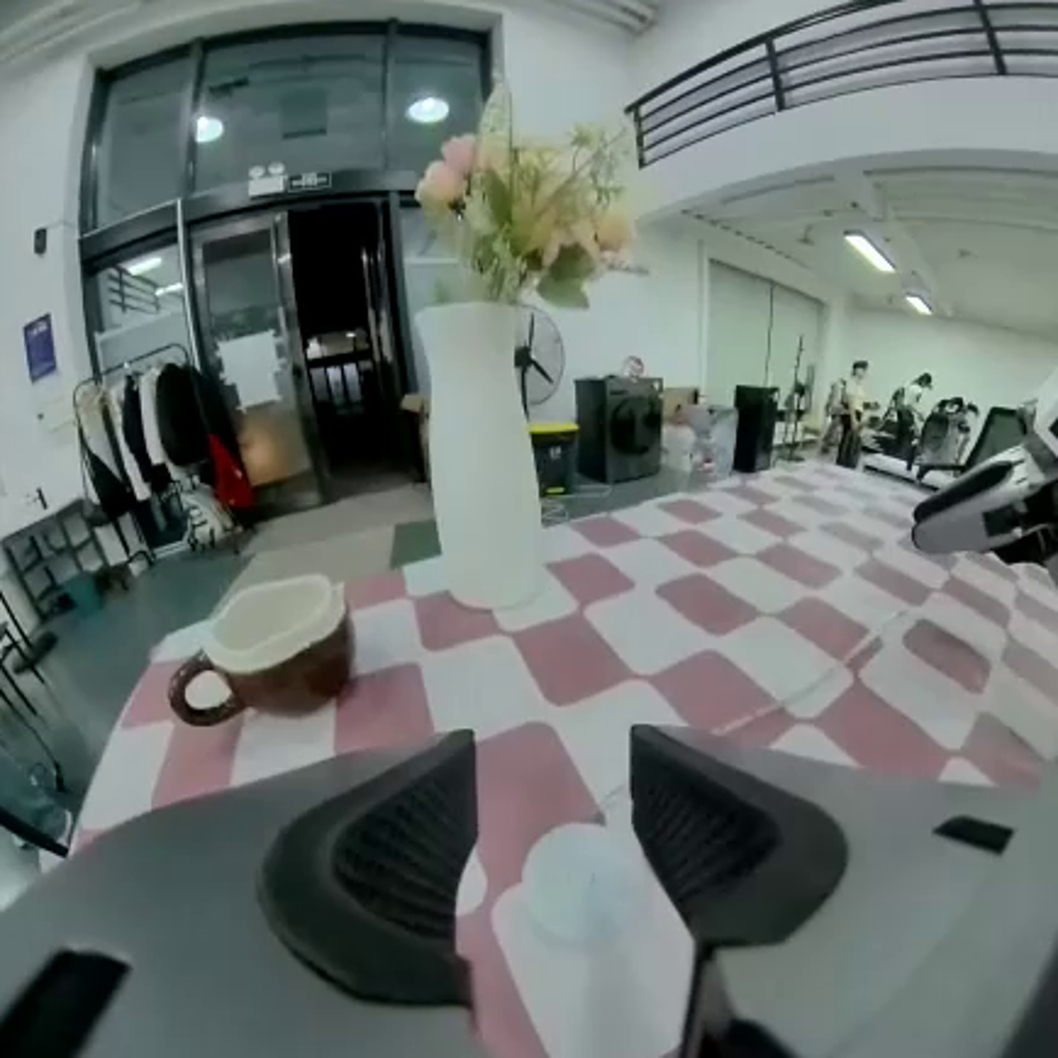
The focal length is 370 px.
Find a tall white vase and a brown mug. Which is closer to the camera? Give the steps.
Tall white vase: pixel (481, 454), depth: about 26.2 cm
Brown mug: pixel (281, 644), depth: about 18.6 cm
Depths: 18.6 < 26.2
Closer: brown mug
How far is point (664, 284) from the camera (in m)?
3.208
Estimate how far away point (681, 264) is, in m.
3.191
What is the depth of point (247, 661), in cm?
17.4
